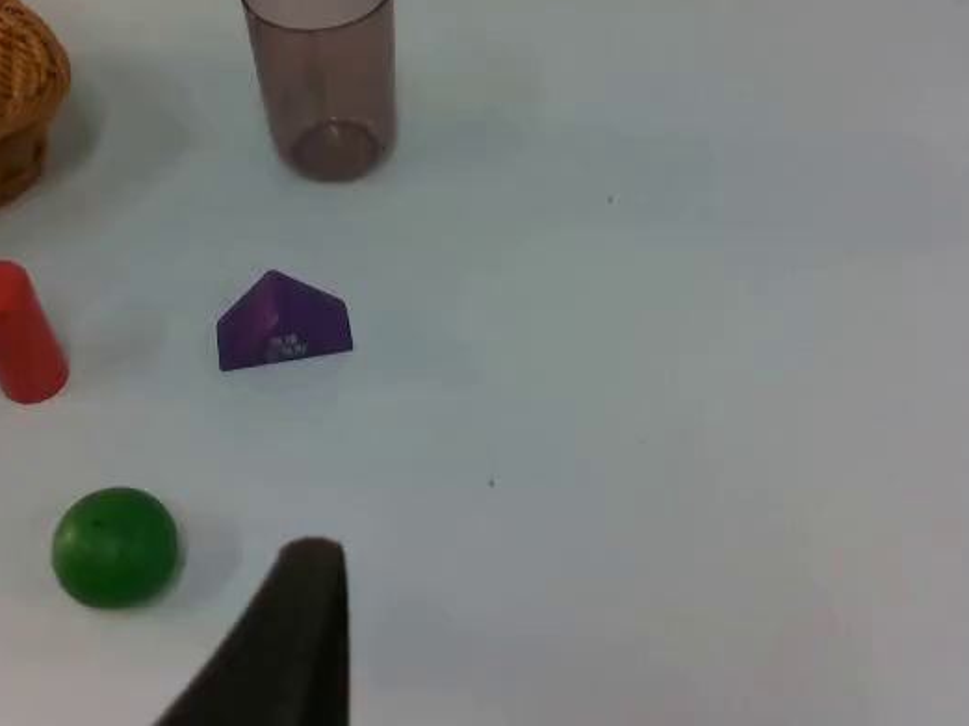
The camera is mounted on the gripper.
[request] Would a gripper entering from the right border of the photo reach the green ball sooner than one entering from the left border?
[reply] No
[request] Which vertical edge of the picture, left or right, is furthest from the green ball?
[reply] Right
